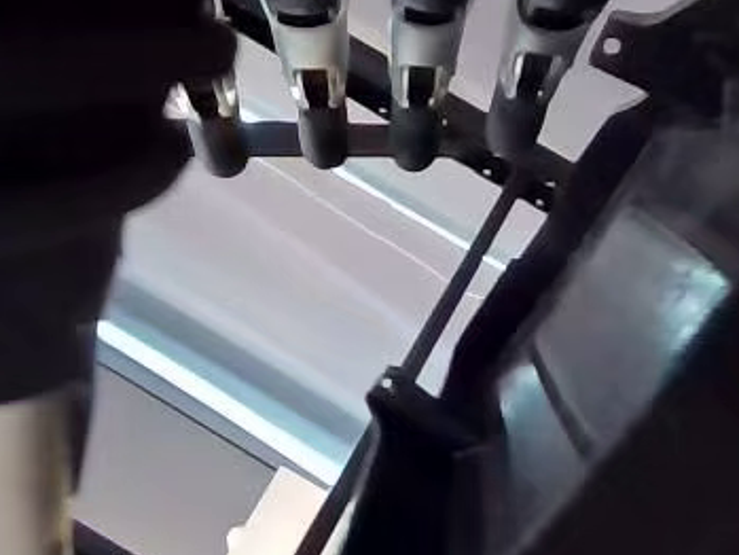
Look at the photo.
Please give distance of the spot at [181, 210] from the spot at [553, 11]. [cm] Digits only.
102.4
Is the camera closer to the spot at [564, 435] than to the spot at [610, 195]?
yes
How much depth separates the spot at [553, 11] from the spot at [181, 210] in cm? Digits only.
96.4
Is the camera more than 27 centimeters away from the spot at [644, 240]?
no
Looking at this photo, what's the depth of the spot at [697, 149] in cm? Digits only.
16.2
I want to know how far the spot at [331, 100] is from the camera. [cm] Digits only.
17.0
